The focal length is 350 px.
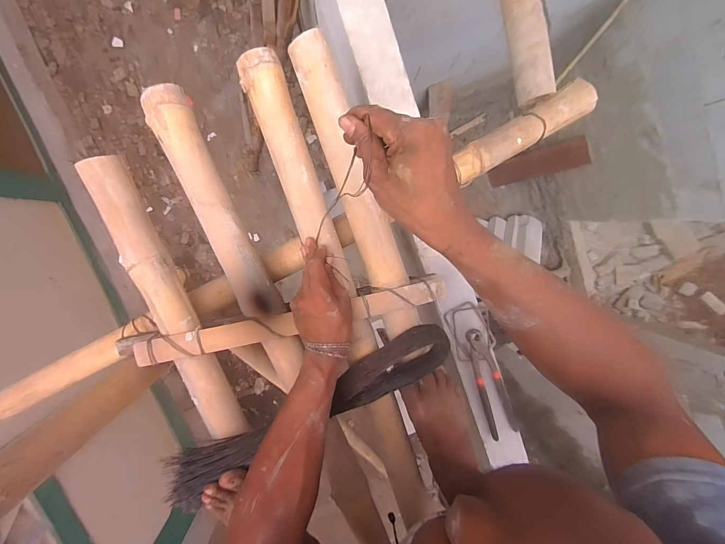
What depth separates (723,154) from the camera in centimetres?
133.9

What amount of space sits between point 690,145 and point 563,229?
3.283 feet

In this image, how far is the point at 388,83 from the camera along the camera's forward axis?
0.581 meters

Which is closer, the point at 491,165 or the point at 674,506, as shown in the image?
the point at 674,506

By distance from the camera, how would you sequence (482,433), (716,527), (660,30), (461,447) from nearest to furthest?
(716,527) < (461,447) < (482,433) < (660,30)

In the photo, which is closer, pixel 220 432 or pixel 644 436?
pixel 644 436

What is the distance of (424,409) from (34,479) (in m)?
0.459

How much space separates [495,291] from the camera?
31.5 centimetres

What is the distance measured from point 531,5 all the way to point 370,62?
249mm

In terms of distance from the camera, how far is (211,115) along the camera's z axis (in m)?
2.474

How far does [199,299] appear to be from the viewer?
567 mm

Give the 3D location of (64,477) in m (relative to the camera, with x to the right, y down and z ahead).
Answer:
(-1.678, 1.155, 1.949)

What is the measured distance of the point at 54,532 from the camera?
1.565 metres

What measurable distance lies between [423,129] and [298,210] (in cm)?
27.4

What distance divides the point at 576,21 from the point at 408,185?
193.1 cm

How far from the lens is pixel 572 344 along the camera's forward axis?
0.308 m

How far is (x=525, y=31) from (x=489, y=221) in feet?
7.352

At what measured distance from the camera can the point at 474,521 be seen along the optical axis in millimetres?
258

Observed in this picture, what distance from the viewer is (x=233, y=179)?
257.3 centimetres

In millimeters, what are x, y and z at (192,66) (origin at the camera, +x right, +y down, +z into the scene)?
(-1158, -1394, 2365)

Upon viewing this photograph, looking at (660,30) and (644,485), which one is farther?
(660,30)

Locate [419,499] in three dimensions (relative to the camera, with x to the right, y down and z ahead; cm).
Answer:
(9.6, 38.2, 58.8)

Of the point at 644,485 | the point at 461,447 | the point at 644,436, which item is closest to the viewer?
the point at 644,485
